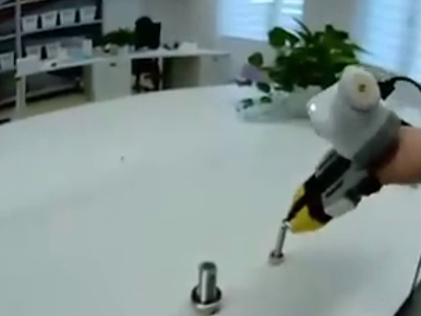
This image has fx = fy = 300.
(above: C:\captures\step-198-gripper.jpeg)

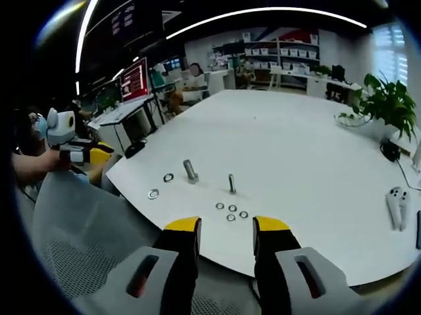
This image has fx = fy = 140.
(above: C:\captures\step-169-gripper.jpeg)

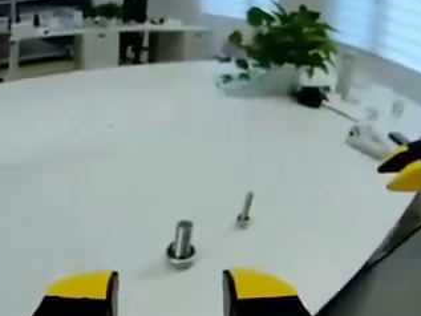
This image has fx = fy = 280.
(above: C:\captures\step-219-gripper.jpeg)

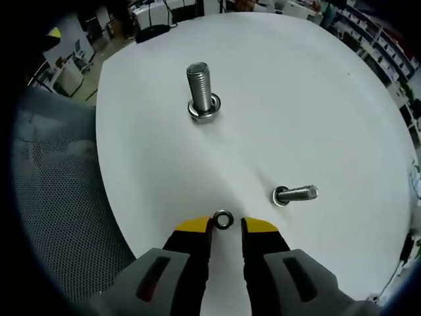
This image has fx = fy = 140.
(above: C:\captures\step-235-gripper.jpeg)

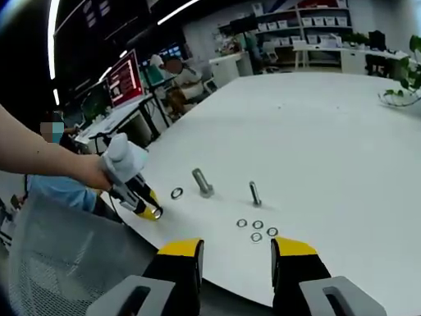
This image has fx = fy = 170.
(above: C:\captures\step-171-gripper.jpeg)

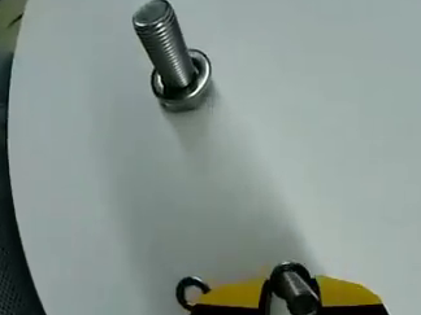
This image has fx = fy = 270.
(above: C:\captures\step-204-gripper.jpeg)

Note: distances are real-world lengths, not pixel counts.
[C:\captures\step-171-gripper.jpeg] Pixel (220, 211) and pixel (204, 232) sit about 2 inches from each other.
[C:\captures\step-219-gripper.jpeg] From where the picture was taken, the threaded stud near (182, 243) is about 13 inches away.
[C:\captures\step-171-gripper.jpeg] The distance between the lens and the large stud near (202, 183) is 14 inches.
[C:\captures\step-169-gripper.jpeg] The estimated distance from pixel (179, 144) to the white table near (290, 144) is 17 inches.
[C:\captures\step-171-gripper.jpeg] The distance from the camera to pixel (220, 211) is 13 inches.
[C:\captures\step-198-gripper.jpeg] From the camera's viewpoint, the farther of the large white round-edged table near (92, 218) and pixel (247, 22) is pixel (247, 22).
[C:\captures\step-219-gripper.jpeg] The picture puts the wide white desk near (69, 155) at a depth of 21 inches.
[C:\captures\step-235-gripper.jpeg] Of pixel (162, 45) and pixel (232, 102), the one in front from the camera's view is pixel (232, 102).
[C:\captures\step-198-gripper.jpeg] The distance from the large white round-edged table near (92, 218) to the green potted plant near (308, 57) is 33 inches.
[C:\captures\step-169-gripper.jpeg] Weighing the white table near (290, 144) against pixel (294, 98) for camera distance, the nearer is the white table near (290, 144).
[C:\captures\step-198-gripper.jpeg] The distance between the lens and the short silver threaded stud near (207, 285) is 12 inches.
